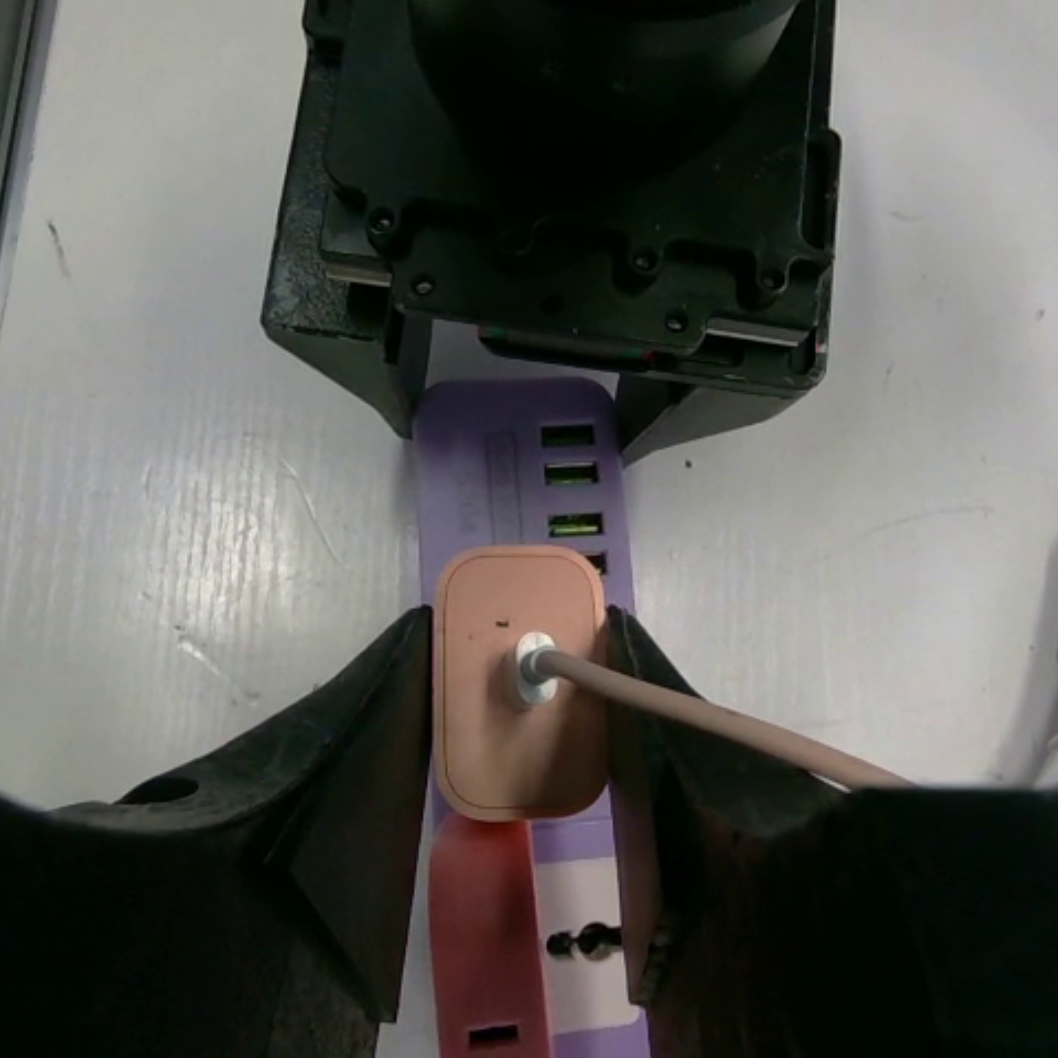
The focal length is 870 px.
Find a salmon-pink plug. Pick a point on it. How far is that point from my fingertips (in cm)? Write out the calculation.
Where the fingertips would meet: at (520, 632), depth ≈ 14.9 cm
Salmon-pink plug: at (519, 706), depth ≈ 13.5 cm
Ahead = object depth − fingertip depth = 13.5 − 14.9 = -1.4 cm
Right of the fingertips ≈ 0.0 cm
Down from the fingertips ≈ 1.0 cm
Distance = √(ahead² + right² + down²) = √((-1.4)² + 0.0² + 1.0²) = 1.7 cm
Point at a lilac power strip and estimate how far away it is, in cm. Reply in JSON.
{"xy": [497, 437], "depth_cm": 20.3}
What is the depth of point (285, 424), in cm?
22.9
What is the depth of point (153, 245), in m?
0.235
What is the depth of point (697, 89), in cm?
11.3
